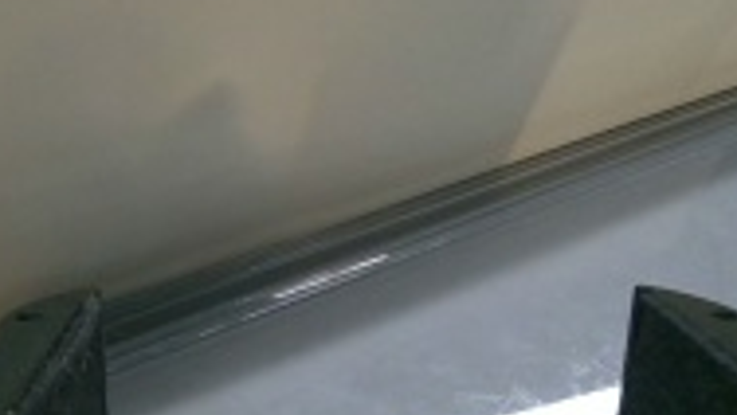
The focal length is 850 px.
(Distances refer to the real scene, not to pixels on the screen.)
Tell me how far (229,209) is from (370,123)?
29 mm

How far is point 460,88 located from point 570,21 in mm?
25

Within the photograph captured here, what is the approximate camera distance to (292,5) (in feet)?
0.400

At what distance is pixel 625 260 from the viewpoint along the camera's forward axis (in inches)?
7.33

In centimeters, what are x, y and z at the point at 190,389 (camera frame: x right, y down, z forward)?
(-3.1, 3.2, 14.3)

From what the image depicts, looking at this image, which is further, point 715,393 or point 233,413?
point 233,413

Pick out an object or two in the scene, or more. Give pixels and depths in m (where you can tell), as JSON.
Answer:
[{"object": "cream box", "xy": [37, 138], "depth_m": 0.112}, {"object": "clear lid", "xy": [664, 279]}]

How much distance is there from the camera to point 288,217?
159 mm

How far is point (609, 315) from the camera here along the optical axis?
0.572ft

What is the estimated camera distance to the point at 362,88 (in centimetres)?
14.4

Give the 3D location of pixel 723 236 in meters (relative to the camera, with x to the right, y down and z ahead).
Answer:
(0.078, 0.007, 0.198)

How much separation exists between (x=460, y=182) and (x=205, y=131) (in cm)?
7.2

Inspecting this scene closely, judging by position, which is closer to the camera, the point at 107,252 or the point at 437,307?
the point at 107,252

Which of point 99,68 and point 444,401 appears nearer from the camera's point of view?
point 99,68

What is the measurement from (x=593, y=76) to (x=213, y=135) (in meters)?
0.091

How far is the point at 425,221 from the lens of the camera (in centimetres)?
18.0

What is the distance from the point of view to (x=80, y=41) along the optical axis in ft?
0.344

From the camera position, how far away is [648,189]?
0.671ft
